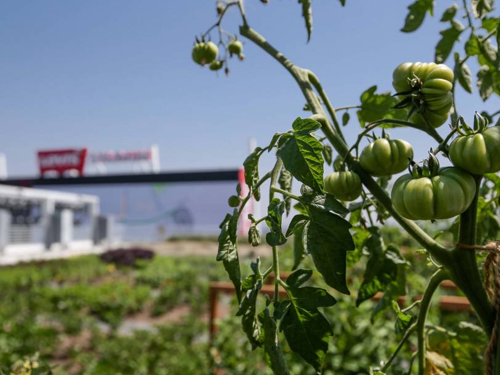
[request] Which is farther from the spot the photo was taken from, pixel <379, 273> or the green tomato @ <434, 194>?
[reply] Pixel <379, 273>.
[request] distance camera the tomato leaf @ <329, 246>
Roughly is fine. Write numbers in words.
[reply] Fifty-three centimetres.
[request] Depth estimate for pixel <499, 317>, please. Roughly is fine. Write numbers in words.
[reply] Fifty-five centimetres.
